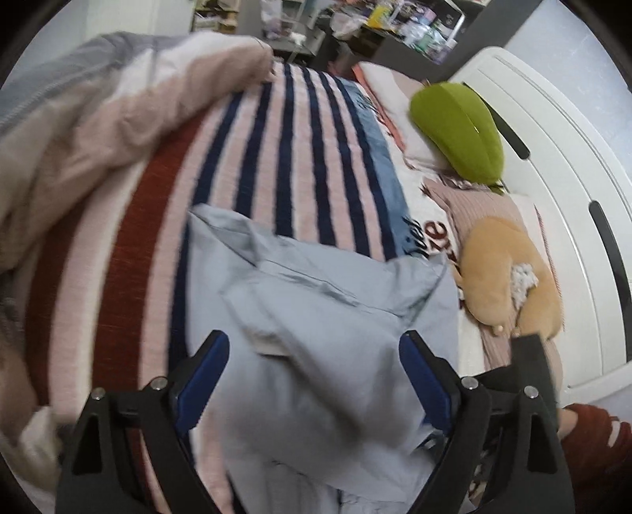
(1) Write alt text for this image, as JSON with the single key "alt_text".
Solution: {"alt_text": "A light grey garment lies crumpled on a striped bed between two black gripper jaws with blue pads."}
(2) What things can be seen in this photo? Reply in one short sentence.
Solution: There is a light grey garment, striped bedding, a green cushion, a tan plush toy, pillows, a white headboard and two black gripper jaws with blue pads.
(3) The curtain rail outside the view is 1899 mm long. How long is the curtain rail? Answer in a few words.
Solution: 1899 mm
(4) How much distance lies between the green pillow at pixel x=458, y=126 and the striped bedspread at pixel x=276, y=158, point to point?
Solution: 51.4 cm
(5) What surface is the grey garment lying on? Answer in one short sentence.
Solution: It is lying on a bed with striped bedding.
